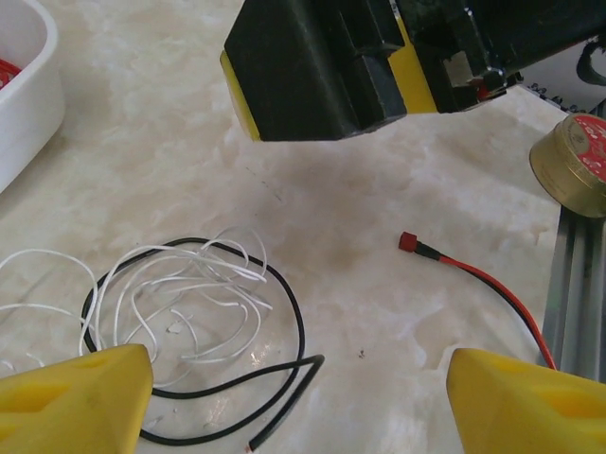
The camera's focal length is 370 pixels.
What distance is the spot at pixel (x=106, y=31) from the camera at? roughly 31.8 cm
Report the depth value at the spot at pixel (x=384, y=148). roughly 32.7 cm
What's the distance to the spot at pixel (x=142, y=310) from the camera position? roughly 21.2 cm
Do you think the spot at pixel (x=236, y=262) or the spot at pixel (x=254, y=391) is closer to the camera? the spot at pixel (x=254, y=391)
From where this photo was taken, how far away is the spot at pixel (x=570, y=344)? roughly 27.3 cm
I'd like the distance from the camera to the spot at pixel (x=21, y=170). roughly 23.6 cm
What is the distance between the spot at pixel (x=254, y=391) and the spot at pixel (x=21, y=170), measured point to point? roughly 20.2 cm
Could you work out the distance between the spot at pixel (x=106, y=31) and the spot at pixel (x=236, y=262)? roughly 24.2 cm
